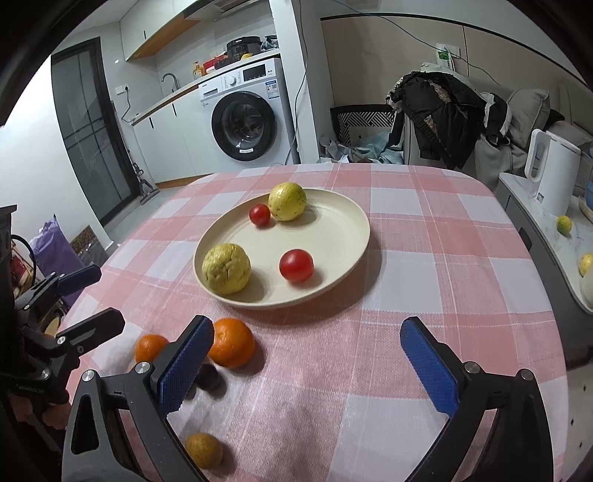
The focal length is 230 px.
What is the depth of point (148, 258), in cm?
29.7
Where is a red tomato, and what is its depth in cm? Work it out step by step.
Position in the image: (295, 266)
Edge pixels: (279, 268), (313, 263)
Size in the image = √((313 − 279)² + (268 − 263)²) = 34 px
Real size ≈ 3.0 cm
Depth = focal length × real size / size in the image = 230 × 3.0 / 34 = 20.3 cm
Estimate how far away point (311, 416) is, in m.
0.125
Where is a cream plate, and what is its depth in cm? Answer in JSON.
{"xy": [332, 230], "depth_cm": 26.1}
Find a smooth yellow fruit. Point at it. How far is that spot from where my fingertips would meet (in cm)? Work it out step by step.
Where the fingertips would meet: pixel (309, 319), depth ≈ 12.9 cm
Smooth yellow fruit: pixel (287, 200), depth ≈ 26.1 cm
Forward = object depth − fingertip depth = 26.1 − 12.9 = 13.2 cm
Right of the fingertips ≈ -2.5 cm
Down from the fingertips ≈ -10.3 cm
Distance = √(forward² + right² + down²) = √(13.2² + (-2.5)² + (-10.3)²) = 16.9 cm
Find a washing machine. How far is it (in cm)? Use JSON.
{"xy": [239, 101], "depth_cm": 107.4}
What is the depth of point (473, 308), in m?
0.156
